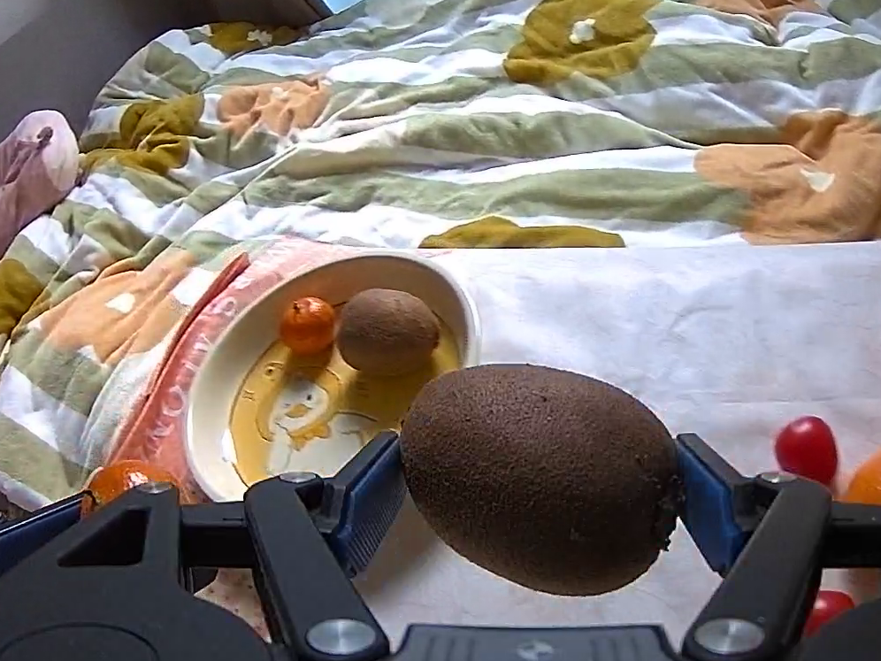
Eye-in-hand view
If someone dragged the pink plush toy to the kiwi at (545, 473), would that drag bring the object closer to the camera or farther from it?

closer

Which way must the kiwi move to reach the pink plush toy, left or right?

left

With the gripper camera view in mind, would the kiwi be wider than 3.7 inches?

No.

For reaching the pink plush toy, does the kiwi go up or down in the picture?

up

